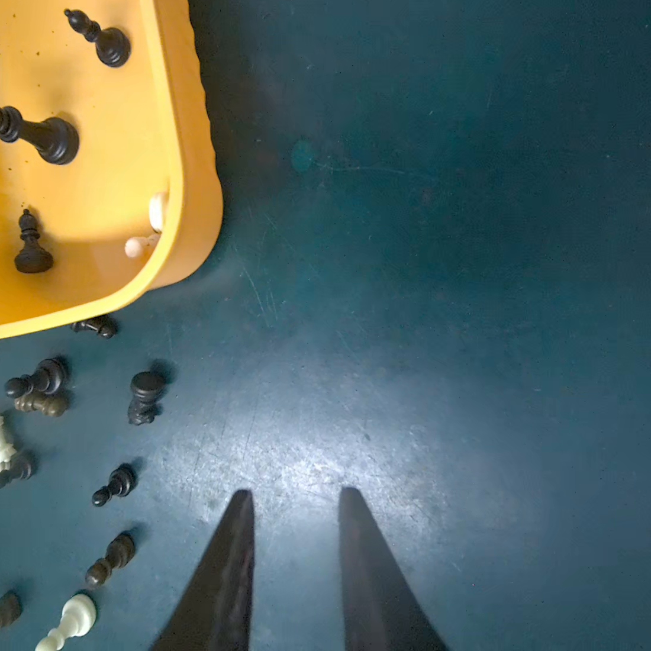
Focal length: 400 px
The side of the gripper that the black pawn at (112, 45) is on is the left.
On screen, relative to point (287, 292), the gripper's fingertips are lower.
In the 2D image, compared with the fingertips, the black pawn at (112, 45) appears higher.
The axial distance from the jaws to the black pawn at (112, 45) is 8 in.
